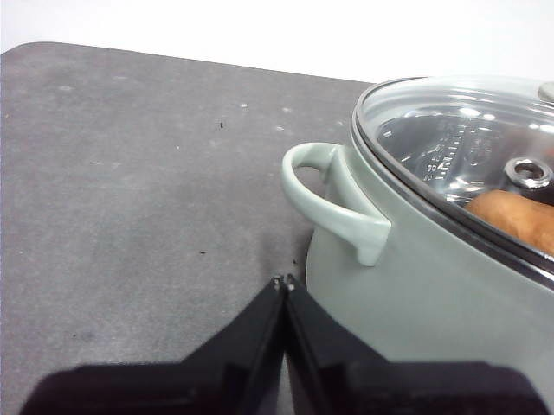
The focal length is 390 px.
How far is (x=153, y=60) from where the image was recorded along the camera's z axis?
26.27 inches

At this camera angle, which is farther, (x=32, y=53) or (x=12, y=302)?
(x=32, y=53)

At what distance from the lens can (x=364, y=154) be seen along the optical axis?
0.605 feet

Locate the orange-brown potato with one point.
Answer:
[515, 217]

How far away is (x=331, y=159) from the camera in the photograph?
0.684ft

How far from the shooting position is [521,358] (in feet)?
0.471

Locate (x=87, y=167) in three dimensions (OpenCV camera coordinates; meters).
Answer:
(-0.188, -0.039, 0.379)

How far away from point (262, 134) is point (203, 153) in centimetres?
9.4

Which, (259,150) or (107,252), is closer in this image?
(107,252)

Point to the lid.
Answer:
[467,147]

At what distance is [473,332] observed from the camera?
0.496 feet

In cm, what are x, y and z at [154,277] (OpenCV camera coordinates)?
(-9.2, 4.9, 28.0)

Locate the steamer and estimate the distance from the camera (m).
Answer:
[415, 286], 0.164 m

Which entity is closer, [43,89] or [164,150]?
[164,150]

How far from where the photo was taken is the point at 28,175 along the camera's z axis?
355 mm

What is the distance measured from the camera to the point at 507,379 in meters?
0.055

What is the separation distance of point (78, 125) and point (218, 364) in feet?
1.508

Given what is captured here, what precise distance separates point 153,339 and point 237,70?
1.824 feet

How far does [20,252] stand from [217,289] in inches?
5.59

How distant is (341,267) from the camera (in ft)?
0.669
